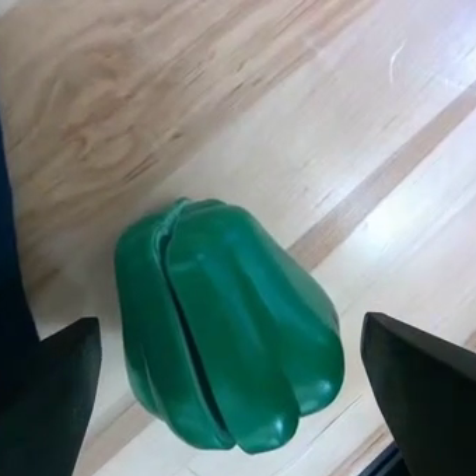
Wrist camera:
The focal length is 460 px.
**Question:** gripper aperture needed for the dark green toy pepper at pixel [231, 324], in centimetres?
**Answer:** Looks like 5.2 centimetres.

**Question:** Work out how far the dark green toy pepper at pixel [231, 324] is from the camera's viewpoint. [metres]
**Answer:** Roughly 0.086 metres.

